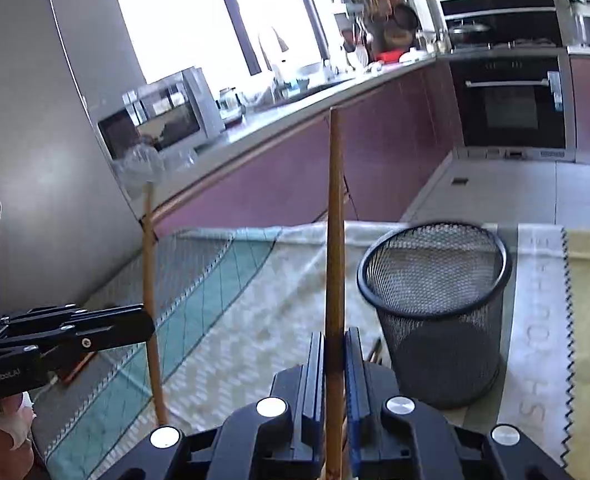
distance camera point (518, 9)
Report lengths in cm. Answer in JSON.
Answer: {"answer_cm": 157.6}
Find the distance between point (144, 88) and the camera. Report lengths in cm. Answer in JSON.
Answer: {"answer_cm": 82.0}
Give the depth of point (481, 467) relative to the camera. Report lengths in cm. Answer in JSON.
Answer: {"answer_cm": 5.6}
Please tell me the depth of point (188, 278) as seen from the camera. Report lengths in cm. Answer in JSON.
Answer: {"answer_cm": 47.0}
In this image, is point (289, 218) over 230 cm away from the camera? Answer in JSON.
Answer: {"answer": false}
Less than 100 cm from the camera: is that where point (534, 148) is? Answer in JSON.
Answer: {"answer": false}
